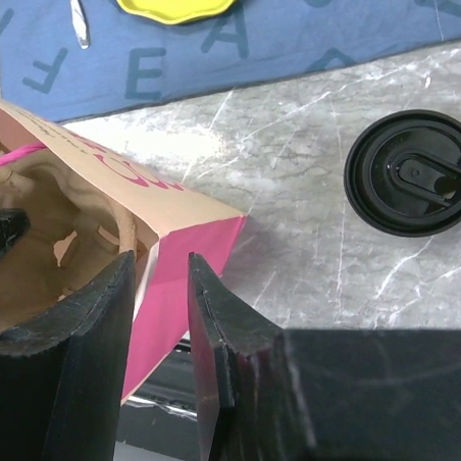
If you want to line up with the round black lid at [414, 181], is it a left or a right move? right
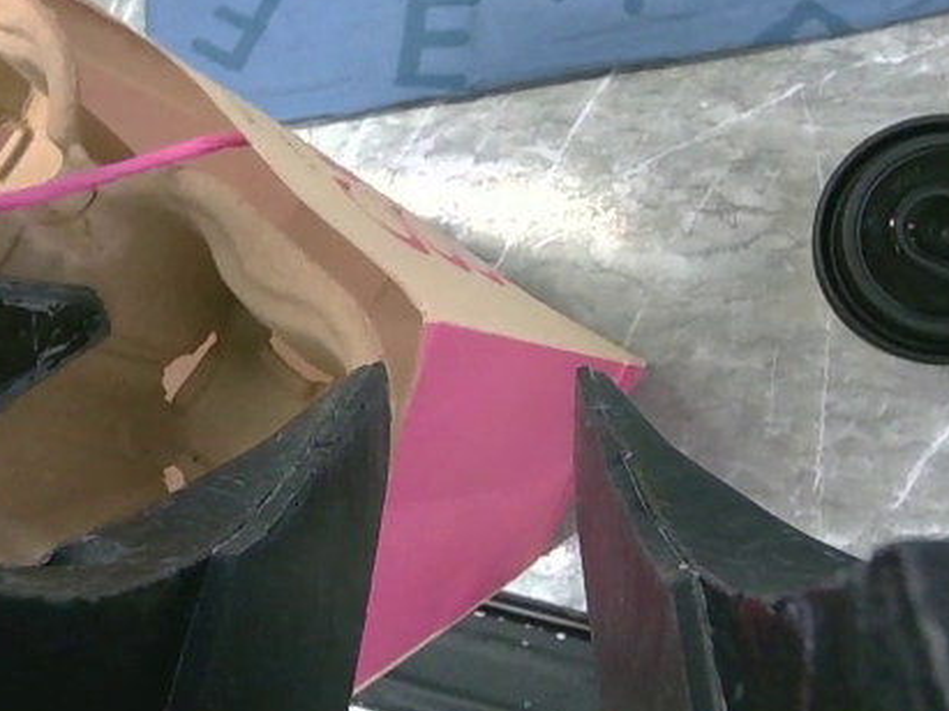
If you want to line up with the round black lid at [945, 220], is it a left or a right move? right
